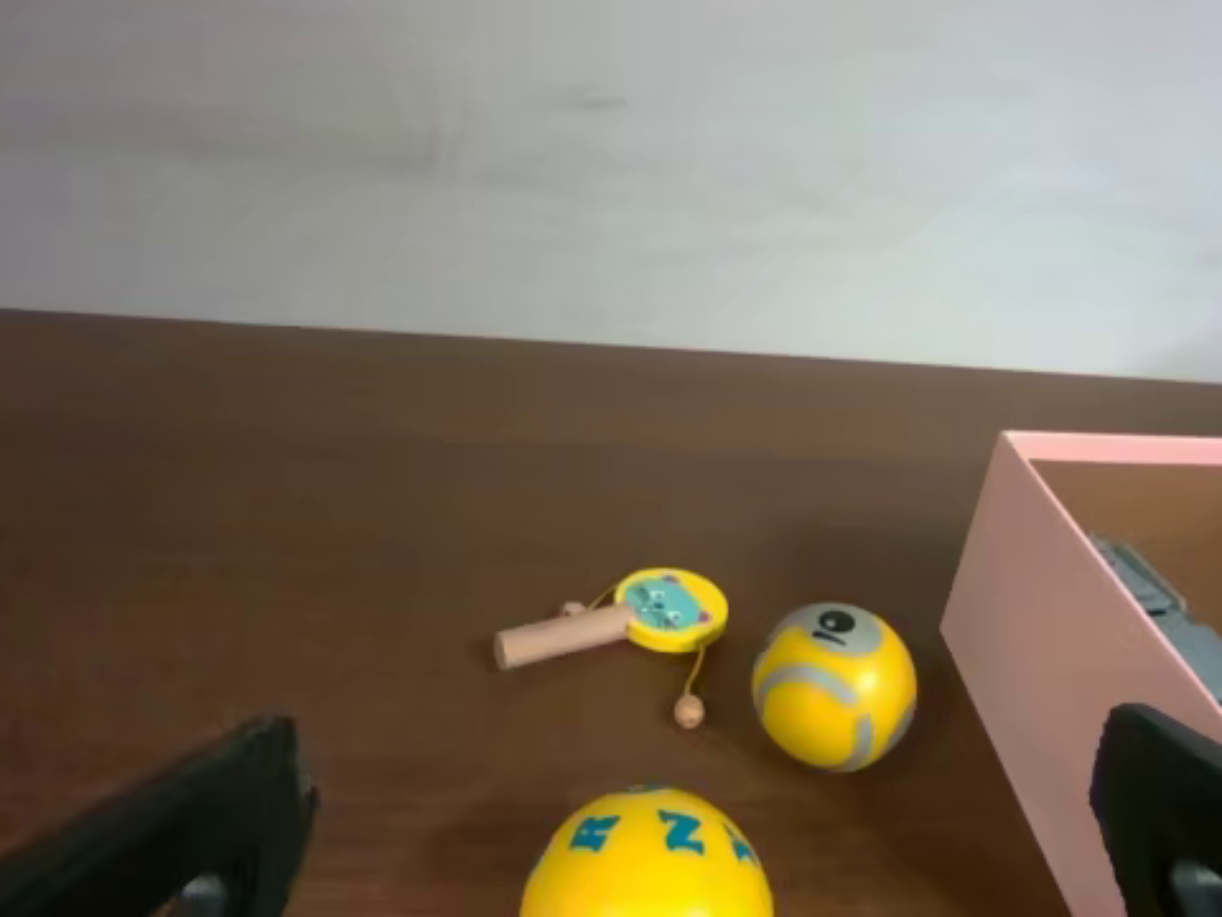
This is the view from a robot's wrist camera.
**From this photo, how wide is the lettered ball seen at 836,676? Report lengths in inches.**
About 2.1 in.

**Work out whether the wooden stick or the lettered ball seen at 836,676 is the more distant one.**
The wooden stick.

